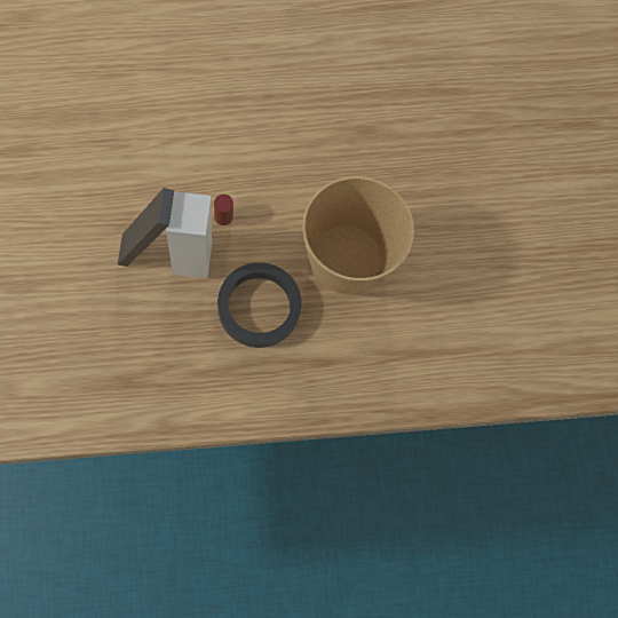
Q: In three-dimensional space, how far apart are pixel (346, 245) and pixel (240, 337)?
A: 18.1 cm
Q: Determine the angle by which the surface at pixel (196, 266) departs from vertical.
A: 0 deg
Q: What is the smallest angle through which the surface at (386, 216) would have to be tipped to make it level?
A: 80 deg
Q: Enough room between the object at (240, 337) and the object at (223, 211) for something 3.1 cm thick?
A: yes
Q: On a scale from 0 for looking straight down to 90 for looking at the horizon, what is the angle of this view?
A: 17 deg
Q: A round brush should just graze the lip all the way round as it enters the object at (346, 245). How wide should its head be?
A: 12.1 cm
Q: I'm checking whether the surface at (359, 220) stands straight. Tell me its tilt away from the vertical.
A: 10 deg
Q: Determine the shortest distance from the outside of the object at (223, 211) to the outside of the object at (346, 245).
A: 9.6 cm
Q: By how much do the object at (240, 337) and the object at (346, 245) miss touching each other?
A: 2.6 cm
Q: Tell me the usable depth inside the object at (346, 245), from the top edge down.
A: 10.4 cm
